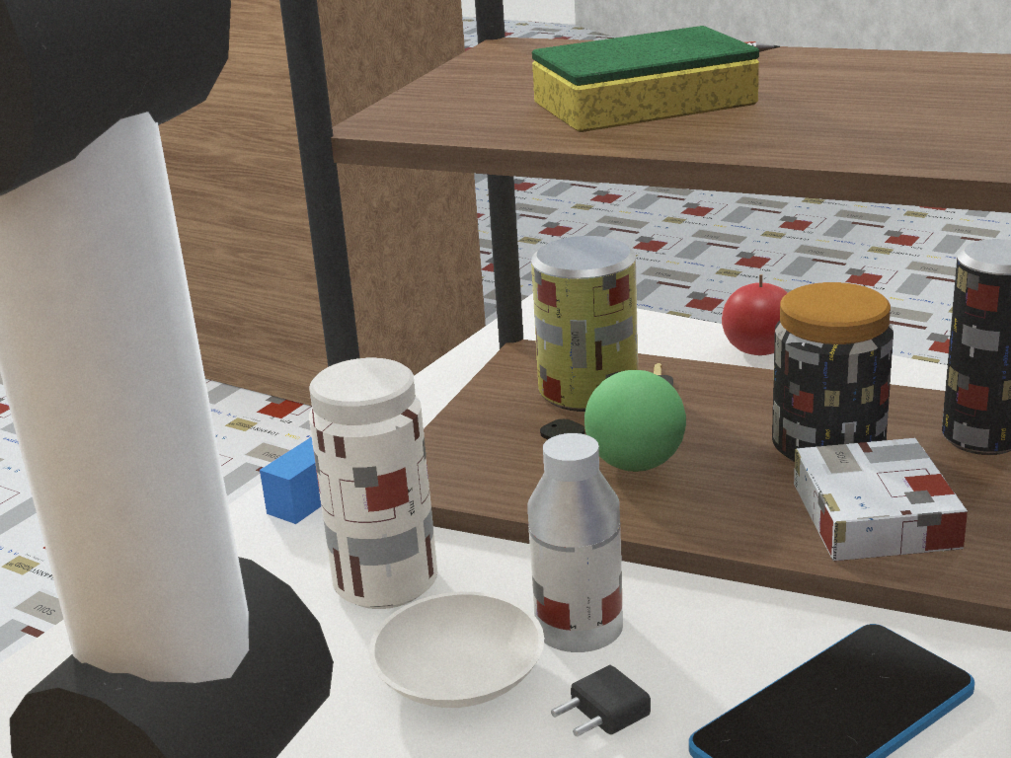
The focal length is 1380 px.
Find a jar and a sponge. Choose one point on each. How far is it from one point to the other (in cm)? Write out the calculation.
Jar: at (373, 482), depth ≈ 77.6 cm
Sponge: at (645, 77), depth ≈ 77.8 cm
Offset in the image plane ≈ 27.4 cm
Depth offset = 77.8 - 77.6 = 0.2 cm
Distance = √(offset in the image plane² + depth offset²) = √(27.4² + 0.2²) = 27.4 cm
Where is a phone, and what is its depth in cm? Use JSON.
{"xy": [841, 703], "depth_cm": 70.9}
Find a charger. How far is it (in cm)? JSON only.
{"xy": [606, 701], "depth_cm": 71.1}
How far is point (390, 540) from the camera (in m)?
0.795
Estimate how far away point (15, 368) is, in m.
0.401
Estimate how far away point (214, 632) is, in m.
0.450
